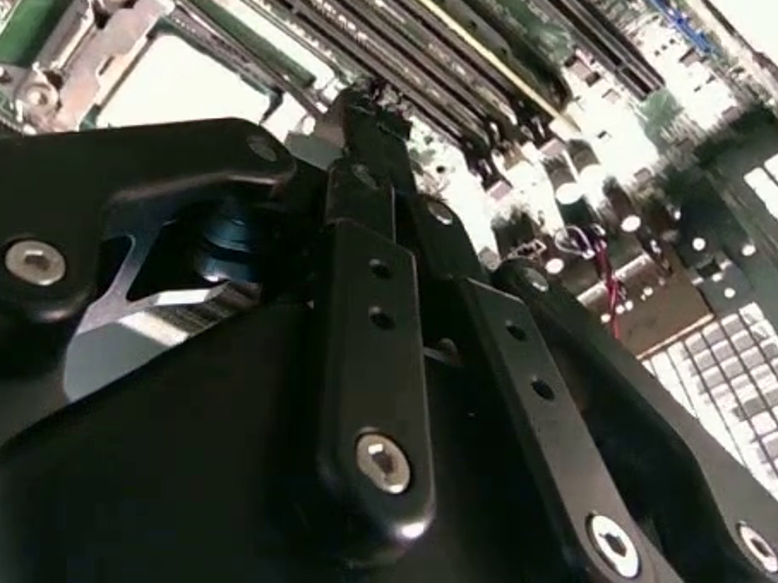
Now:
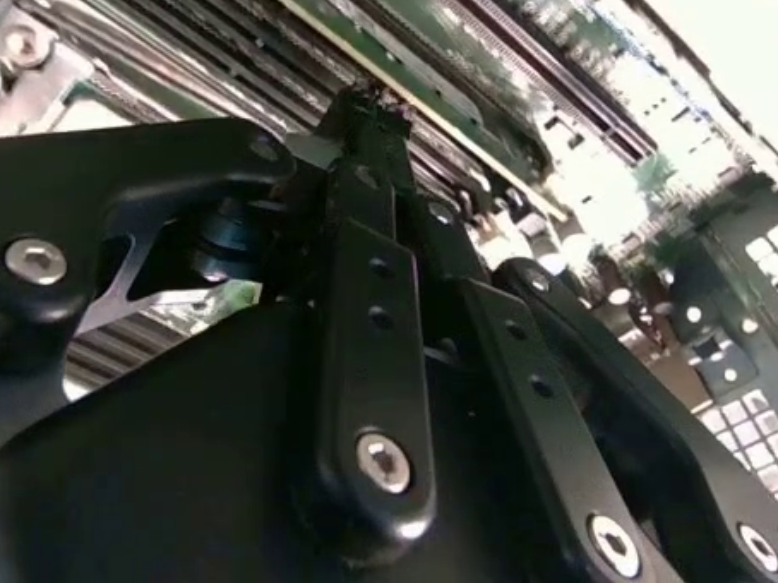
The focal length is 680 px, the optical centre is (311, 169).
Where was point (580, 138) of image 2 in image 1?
[596, 75]
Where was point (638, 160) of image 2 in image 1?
[648, 93]
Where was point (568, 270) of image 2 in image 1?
[583, 201]
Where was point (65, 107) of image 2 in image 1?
[149, 41]
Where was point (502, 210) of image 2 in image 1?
[527, 138]
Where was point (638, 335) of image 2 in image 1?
[647, 260]
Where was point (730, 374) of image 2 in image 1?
[729, 292]
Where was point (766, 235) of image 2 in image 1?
[764, 166]
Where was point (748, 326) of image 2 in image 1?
[747, 250]
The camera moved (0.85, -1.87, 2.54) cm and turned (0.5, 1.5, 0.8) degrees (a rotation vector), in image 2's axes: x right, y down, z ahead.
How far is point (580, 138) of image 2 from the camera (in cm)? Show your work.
In image 1: (596, 75)
Lens distortion: small
Without the rotation = (596, 75) rotated by (-0.5, -1.5, -0.8) degrees = (574, 78)
Shift in y = 78 - 138 = -60 px
Pixels from centre = 78 - 169 = -91 px
Depth = (focal length * move down - pixels from centre * move ahead) / shift = (680 * (-1.87) - (-91) * 2.54) / (-60) = (-1271.6 - (-231.14)) / (-60) = -1040.46 / (-60) = 17.3 cm
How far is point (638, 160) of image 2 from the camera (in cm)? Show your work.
In image 1: (648, 93)
Lens distortion: small
Without the rotation = (648, 93) rotated by (-0.5, -1.5, -0.8) degrees = (625, 95)
Shift in y = 95 - 160 = -65 px
Pixels from centre = 95 - 169 = -74 px
Depth = (focal length * move down - pixels from centre * move ahead) / shift = (680 * (-1.87) - (-74) * 2.54) / (-65) = (-1271.6 - (-187.96)) / (-65) = -1083.64 / (-65) = 16.7 cm
